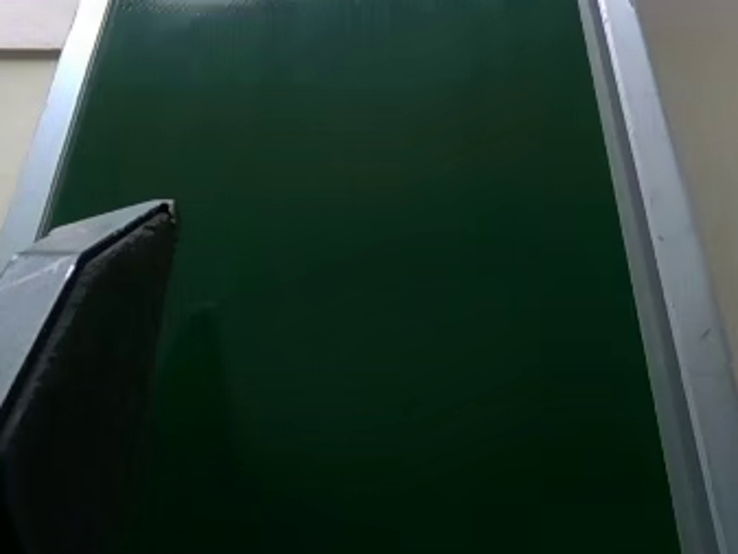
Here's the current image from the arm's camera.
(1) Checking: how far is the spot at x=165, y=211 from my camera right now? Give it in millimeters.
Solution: 100
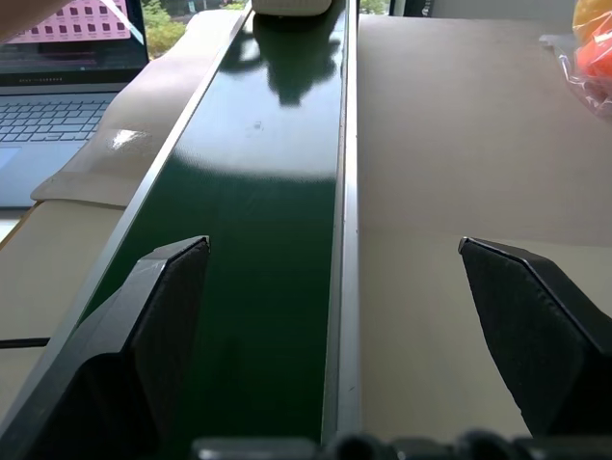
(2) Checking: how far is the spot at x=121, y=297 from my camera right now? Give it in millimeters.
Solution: 67
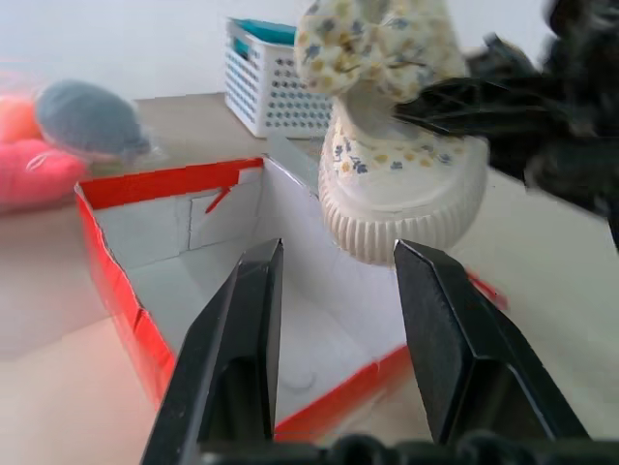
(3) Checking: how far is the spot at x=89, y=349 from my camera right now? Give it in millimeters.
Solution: 250
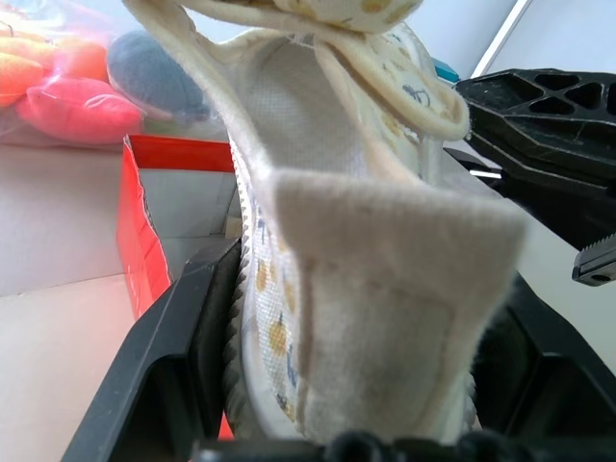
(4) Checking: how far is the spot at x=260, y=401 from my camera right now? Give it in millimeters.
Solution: 63
